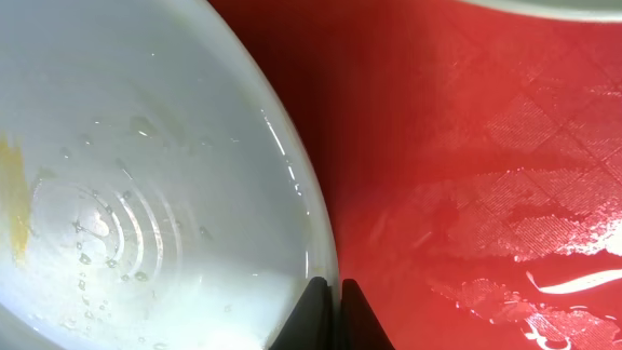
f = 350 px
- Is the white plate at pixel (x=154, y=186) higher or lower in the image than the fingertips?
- higher
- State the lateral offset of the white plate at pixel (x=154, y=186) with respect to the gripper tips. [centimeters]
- left 5 cm
